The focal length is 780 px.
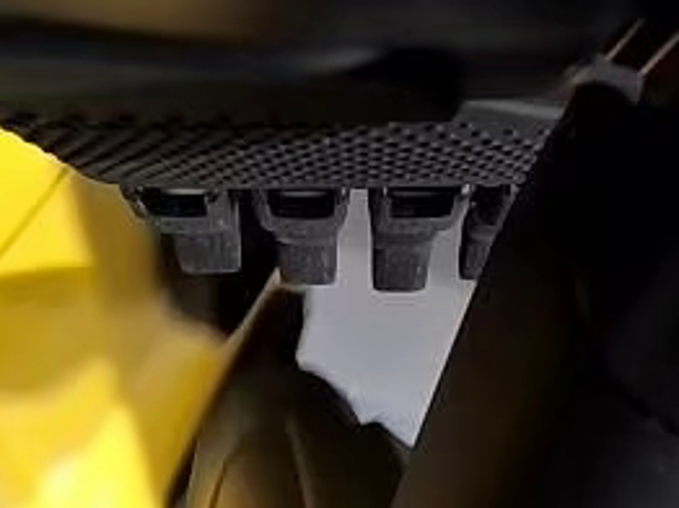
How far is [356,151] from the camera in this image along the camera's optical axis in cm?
9.0

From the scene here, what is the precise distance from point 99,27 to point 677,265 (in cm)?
4.5

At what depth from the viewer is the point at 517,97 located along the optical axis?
0.229 feet

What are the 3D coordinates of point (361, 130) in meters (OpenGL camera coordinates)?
(0.002, 0.012, -0.082)

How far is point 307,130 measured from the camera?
8.3 centimetres

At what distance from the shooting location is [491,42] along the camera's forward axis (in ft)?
0.194

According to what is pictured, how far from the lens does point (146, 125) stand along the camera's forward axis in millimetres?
82

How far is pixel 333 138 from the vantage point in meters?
0.084

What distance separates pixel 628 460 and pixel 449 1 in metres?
0.033

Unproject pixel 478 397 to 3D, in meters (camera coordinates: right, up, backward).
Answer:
(0.011, -0.012, -0.062)

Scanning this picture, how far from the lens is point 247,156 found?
9.4 centimetres

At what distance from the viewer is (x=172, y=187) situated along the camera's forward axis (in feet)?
0.376

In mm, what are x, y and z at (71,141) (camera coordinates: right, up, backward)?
(-29, 12, -89)

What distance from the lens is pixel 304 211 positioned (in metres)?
0.142
